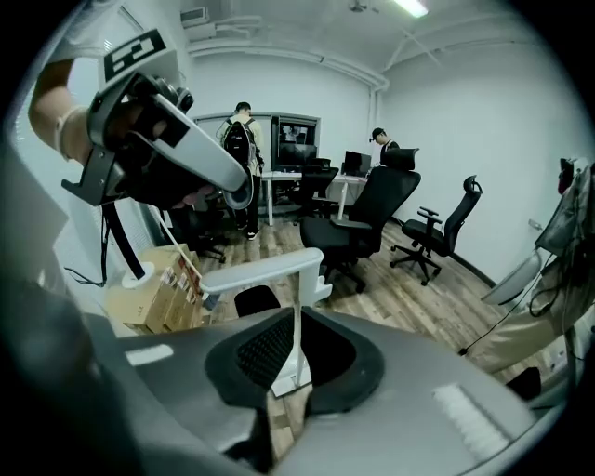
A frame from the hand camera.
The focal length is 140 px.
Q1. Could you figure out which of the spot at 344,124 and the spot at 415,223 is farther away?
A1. The spot at 344,124, I'd say.

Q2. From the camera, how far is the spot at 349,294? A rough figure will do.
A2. About 1.1 m from the camera.

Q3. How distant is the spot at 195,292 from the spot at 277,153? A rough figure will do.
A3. Around 2.5 m.

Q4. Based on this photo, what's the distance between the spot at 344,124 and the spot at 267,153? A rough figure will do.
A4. 1.6 m

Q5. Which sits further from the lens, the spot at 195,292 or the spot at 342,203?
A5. Probably the spot at 342,203.

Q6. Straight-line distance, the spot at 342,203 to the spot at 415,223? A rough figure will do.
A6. Looks like 1.2 m.

